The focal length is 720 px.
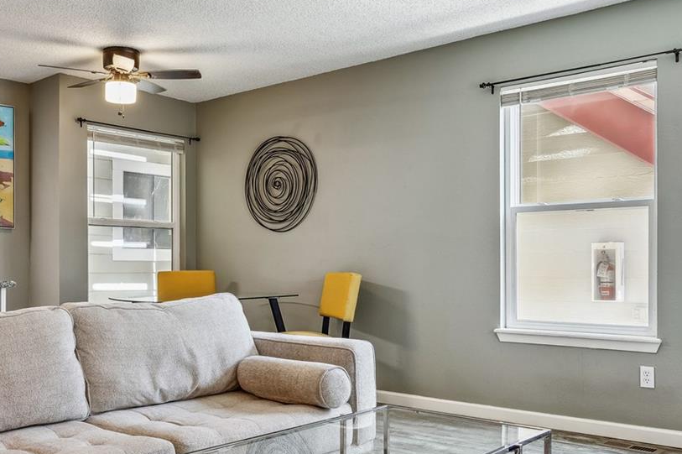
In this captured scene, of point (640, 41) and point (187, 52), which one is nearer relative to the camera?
point (640, 41)

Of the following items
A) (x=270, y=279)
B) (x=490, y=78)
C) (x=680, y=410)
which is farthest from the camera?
(x=270, y=279)

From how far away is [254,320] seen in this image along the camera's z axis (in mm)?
5897

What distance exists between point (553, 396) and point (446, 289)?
944 mm

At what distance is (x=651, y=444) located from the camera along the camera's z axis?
3.98 m

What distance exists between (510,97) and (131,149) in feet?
10.2

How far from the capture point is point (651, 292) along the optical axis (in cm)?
412

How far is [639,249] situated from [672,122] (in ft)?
2.29

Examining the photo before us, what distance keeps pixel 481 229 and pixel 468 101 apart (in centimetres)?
83

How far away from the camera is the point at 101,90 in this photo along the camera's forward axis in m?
5.65

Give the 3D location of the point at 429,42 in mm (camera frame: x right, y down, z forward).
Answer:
(558, -1197, 4928)

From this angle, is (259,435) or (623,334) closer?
(259,435)

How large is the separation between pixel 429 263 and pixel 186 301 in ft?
7.06

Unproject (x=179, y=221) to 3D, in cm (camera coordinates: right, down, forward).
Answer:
(-145, -5, 633)

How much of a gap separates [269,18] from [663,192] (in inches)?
95.0

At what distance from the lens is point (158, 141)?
6.16 metres

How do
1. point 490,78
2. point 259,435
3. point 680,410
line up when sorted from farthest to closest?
1. point 490,78
2. point 680,410
3. point 259,435

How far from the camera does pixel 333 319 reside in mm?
5361

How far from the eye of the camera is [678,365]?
397 cm

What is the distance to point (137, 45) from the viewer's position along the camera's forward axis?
15.8ft

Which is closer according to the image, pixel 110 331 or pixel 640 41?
pixel 110 331

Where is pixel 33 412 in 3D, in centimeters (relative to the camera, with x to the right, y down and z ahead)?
(-106, 64, 234)

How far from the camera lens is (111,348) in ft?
8.80
